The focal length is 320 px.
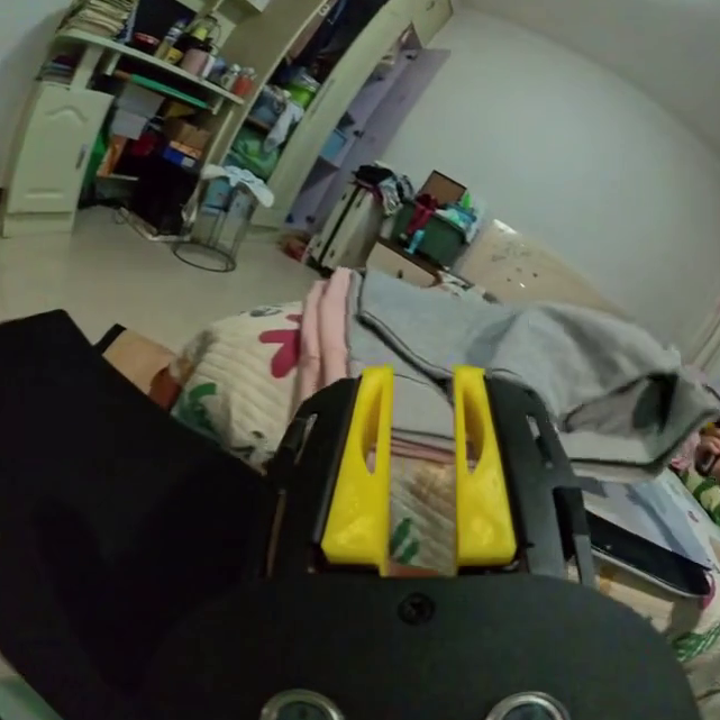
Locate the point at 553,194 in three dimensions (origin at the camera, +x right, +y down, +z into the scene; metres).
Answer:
(2.156, -1.955, 2.925)

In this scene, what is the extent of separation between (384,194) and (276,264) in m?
1.338

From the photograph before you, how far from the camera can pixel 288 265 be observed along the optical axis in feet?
11.078

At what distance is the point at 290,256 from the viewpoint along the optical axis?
143.92 inches

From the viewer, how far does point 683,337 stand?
248.4cm

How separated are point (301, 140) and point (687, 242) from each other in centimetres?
472.3

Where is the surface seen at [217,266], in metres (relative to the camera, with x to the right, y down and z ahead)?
(-1.227, -0.771, 2.528)

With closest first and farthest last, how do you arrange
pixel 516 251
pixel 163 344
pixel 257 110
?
1. pixel 163 344
2. pixel 257 110
3. pixel 516 251

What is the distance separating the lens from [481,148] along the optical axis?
3.082 metres

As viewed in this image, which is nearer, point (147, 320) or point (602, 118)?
point (147, 320)

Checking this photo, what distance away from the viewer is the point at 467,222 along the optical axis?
3.112 metres

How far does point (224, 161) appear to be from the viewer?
2.525 metres

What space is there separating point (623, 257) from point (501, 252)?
1553mm

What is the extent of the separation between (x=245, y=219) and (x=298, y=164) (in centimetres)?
85.6

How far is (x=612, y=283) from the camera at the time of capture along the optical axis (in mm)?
2896

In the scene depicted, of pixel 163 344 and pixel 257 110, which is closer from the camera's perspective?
pixel 163 344

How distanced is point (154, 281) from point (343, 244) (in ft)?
6.643

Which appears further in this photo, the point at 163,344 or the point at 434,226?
the point at 434,226

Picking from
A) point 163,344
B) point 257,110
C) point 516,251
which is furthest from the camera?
point 516,251

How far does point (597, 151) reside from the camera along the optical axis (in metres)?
2.567

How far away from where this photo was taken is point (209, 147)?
2325 millimetres

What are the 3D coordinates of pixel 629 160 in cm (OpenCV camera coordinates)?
(309.7, -248.4, 242.6)

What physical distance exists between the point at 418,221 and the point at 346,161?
151.1 cm
